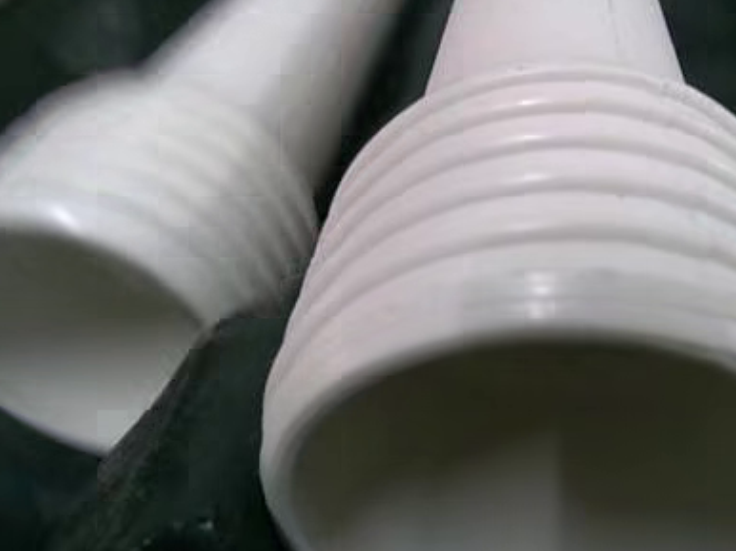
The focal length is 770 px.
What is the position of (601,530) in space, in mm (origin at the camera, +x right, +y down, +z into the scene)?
(21, 23, 68)

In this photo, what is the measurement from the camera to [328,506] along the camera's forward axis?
6.4 cm

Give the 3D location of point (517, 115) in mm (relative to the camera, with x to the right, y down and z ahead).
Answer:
(12, -13, 60)

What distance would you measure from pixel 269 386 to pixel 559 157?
2.8cm

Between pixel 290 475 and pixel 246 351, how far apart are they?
13 millimetres

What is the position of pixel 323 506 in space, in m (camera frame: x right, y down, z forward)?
(-0.003, 0.018, 0.064)

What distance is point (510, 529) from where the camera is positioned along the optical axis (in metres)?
0.070

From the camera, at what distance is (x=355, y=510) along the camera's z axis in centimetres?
6.6

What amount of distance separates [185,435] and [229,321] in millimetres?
13

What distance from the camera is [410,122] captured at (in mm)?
67

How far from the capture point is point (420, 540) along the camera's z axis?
0.069 meters

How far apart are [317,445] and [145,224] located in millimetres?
31

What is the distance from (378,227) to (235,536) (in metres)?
0.025

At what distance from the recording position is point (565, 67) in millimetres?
60

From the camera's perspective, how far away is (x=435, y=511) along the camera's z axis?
0.230 feet

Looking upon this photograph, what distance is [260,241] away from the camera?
3.40 inches

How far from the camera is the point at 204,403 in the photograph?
65mm
